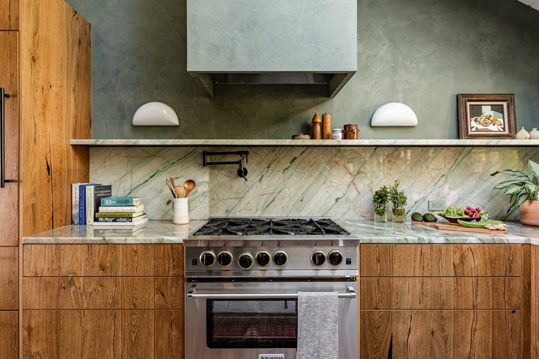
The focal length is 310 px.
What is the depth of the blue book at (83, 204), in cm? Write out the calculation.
Edges: (94, 183), (78, 224)
Physical span ≈ 29.7 cm
Apparent span = √((94 - 78)² + (224 - 183)²) = 44 px
Distance from the camera = focal length × physical span / apparent span = 310 × 29.7 / 44 = 209.2 cm
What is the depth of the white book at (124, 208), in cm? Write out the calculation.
Edges: (98, 210), (144, 208)
Physical span ≈ 30.1 cm
Apparent span = √((144 - 98)² + (210 - 208)²) = 46 px
Distance from the camera = focal length × physical span / apparent span = 310 × 30.1 / 46 = 202.8 cm
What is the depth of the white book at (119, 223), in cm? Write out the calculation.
Edges: (93, 226), (148, 220)
Physical span ≈ 35.6 cm
Apparent span = √((148 - 93)² + (226 - 220)²) = 55 px
Distance from the camera = focal length × physical span / apparent span = 310 × 35.6 / 55 = 200.7 cm
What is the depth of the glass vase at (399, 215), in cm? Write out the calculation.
Edges: (398, 206), (398, 222)
Physical span ≈ 11.3 cm
Apparent span = 222 - 206 = 16 px
Distance from the camera = focal length × physical span / apparent span = 310 × 11.3 / 16 = 218.9 cm
